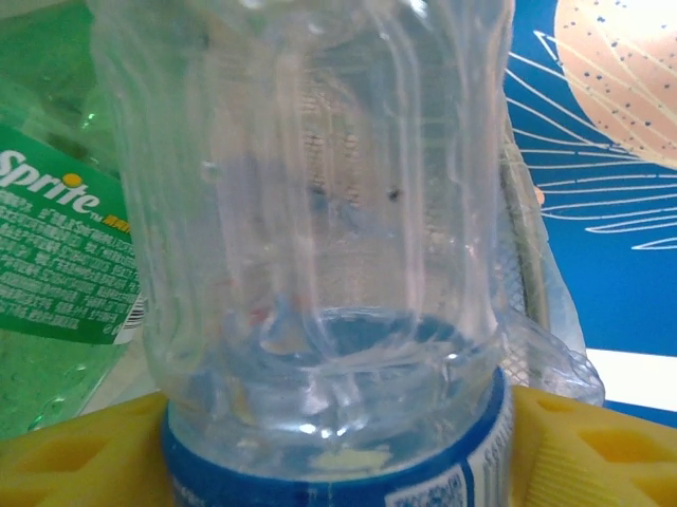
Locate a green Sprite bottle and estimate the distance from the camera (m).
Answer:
[52,263], 0.073 m

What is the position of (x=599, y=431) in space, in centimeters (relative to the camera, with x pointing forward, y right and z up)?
(7.0, 4.4, -3.0)

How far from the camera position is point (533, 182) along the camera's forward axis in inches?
11.48

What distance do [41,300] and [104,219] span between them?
1.8 centimetres

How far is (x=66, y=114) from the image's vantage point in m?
0.08

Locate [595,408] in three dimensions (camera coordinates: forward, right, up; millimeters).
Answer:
(77, 48, -29)

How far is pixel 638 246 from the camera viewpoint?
0.980ft

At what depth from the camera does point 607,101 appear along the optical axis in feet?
0.74

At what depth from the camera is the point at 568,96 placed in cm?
23.4

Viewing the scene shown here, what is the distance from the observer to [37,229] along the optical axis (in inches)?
2.76

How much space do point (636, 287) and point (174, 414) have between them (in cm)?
37.0

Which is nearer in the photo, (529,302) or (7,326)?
(7,326)

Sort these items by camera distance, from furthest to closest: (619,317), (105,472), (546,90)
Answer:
(619,317)
(546,90)
(105,472)

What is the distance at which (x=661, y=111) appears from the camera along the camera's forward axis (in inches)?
8.63

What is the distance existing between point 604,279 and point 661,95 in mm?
171

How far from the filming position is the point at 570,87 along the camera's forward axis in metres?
0.23

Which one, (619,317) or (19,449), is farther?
(619,317)

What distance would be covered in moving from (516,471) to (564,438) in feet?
0.07

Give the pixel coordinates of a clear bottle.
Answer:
(317, 212)
